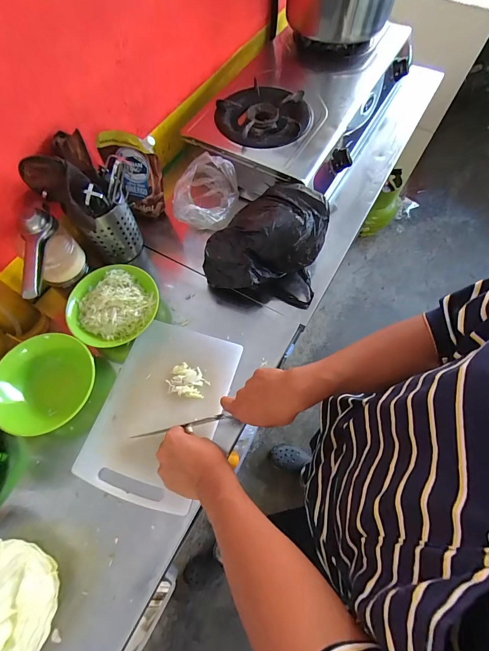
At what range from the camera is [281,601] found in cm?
25.9

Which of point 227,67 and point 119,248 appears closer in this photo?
point 119,248

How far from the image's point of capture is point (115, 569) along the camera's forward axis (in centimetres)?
46.8

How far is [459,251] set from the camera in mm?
1673

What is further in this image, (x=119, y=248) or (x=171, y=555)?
(x=119, y=248)

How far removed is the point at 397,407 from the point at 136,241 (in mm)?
586

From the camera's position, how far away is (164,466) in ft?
1.421

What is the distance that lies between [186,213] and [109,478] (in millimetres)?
511

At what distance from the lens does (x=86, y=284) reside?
604mm

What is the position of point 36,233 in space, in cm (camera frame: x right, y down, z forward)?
(-34.9, -15.4, 52.1)

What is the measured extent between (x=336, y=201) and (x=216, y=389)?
57.7 cm

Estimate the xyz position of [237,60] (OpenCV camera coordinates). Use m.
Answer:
(-0.018, -0.691, 0.809)

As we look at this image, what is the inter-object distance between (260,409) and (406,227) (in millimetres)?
1649

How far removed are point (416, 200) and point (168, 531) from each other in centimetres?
198.6

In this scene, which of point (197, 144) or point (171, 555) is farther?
point (197, 144)

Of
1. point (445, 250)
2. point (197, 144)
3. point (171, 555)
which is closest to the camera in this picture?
point (171, 555)

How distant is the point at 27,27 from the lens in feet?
1.430

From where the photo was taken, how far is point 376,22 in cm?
81.7

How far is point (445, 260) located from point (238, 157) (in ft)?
4.699

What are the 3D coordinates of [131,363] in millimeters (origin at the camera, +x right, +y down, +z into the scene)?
(-217, 73, 597)

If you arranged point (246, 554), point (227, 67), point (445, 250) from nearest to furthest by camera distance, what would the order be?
point (246, 554)
point (227, 67)
point (445, 250)

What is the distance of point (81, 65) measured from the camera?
512mm

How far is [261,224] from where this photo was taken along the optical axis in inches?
23.05
